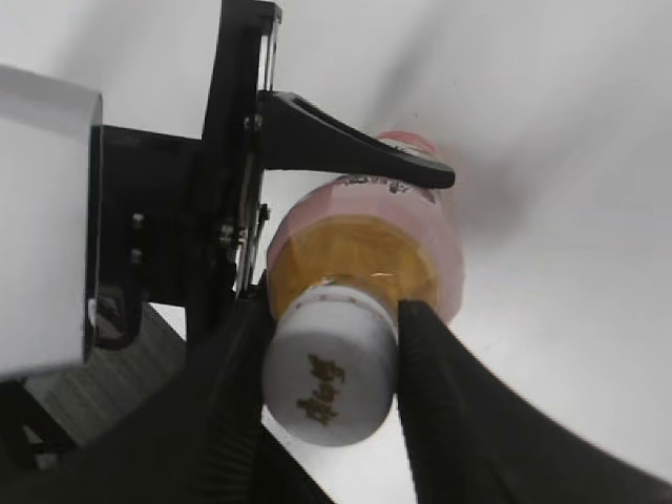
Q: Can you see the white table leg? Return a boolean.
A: false
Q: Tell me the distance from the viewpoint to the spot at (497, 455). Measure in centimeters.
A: 6.4 cm
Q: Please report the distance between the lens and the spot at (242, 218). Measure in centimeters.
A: 17.3 cm
